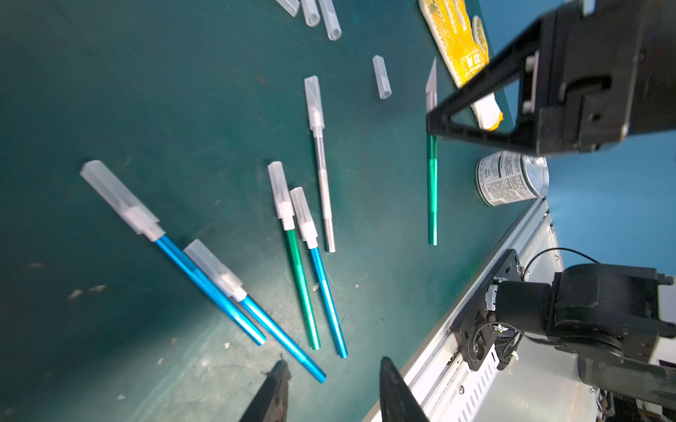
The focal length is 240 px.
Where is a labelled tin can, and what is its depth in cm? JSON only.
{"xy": [512, 174], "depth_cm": 31.0}
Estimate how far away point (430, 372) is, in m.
0.260
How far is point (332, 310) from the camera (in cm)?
19.7
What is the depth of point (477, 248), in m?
0.335
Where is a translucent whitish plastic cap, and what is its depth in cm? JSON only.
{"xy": [210, 264], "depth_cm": 15.4}
